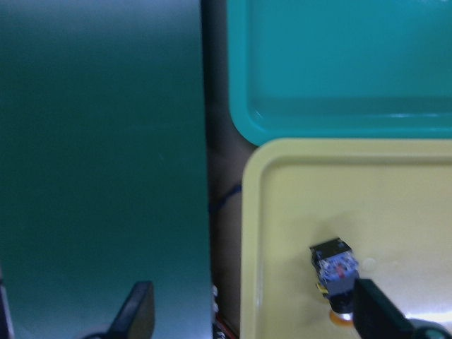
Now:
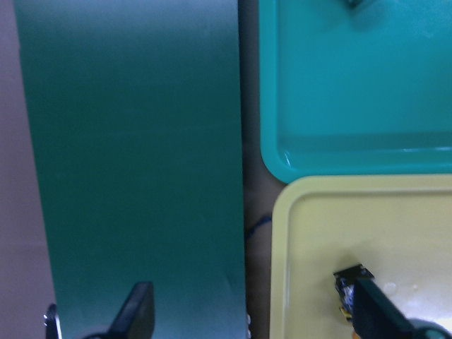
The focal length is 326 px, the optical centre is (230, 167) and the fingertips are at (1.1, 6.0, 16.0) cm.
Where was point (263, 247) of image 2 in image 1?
[234, 219]
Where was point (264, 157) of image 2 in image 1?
[233, 118]
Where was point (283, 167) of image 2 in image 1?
[254, 128]
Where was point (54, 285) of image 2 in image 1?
out of view
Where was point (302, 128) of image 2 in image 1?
[275, 89]
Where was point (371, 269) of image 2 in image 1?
[350, 243]
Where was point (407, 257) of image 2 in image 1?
[387, 231]
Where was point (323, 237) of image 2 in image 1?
[298, 208]
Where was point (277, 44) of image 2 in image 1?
out of view
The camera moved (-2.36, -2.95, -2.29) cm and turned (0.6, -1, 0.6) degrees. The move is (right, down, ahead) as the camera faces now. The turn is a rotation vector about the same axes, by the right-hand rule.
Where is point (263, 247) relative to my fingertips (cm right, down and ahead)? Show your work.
In image 1: (234, 219)
Lens distortion: small
Corrected for the turn = (234, 219) rotated by (-0.6, 1, -0.6) degrees = (240, 222)
Shift in y = 222 - 247 = -25 px
Pixels from centre = 222 - 167 = 55 px
Depth = (focal length · move down - pixels from centre · move ahead) / shift = (326 · (-2.95) - 55 · (-2.29)) / (-25) = (-961.7 - (-125.95)) / (-25) = -835.75 / (-25) = 33.4 cm
Right of the camera = (x - centre x) · depth / focal length = (263 - 230) · 33.4 / 326 = 3.4 cm
Down from the camera = (y - centre y) · depth / focal length = (247 - 167) · 33.4 / 326 = 8.2 cm
From the fingertips = (right, down, depth) - fingertips = (3.4, 8.2, 33.4) - (1.1, 6.0, 16.0) = (2.3, 2.2, 17.4) cm
If I closed now, would that point be between the fingertips? no
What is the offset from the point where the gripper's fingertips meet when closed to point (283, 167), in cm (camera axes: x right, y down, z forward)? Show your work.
In image 1: (254, 128)
Lens distortion: small
Corrected for the turn = (254, 128) rotated by (-0.6, 1, -0.6) degrees = (259, 131)
Shift in y = 131 - 167 = -36 px
Pixels from centre = 131 - 167 = -36 px
Depth = (focal length · move down - pixels from centre · move ahead) / shift = (326 · (-2.95) - (-36) · (-2.29)) / (-36) = (-961.7 - 82.44) / (-36) = -1044.14 / (-36) = 29.0 cm
Right of the camera = (x - centre x) · depth / focal length = (283 - 230) · 29.0 / 326 = 4.7 cm
Down from the camera = (y - centre y) · depth / focal length = (167 - 167) · 29.0 / 326 = 0.0 cm
From the fingertips = (right, down, depth) - fingertips = (4.7, 0.0, 29.0) - (1.1, 6.0, 16.0) = (3.6, -6.0, 13.0) cm
If I closed now, would that point be between the fingertips? no
